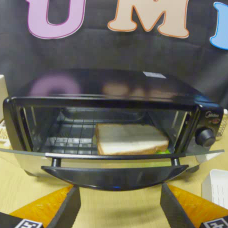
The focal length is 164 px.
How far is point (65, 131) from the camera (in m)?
0.343
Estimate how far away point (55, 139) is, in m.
0.310
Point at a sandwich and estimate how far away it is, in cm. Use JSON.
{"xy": [130, 138], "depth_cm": 25.0}
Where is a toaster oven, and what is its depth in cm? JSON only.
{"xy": [108, 88], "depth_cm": 22.3}
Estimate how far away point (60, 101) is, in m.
0.177
